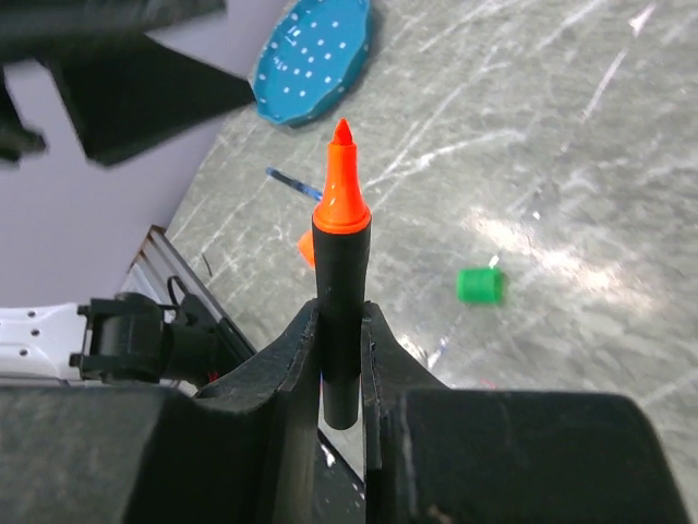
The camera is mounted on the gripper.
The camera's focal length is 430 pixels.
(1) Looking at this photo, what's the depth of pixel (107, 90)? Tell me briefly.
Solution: 7.3 inches.
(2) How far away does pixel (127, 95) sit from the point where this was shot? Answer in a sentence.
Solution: The camera is 7.3 inches from pixel (127, 95).
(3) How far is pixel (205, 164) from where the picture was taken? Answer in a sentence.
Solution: The depth is 26.0 inches.
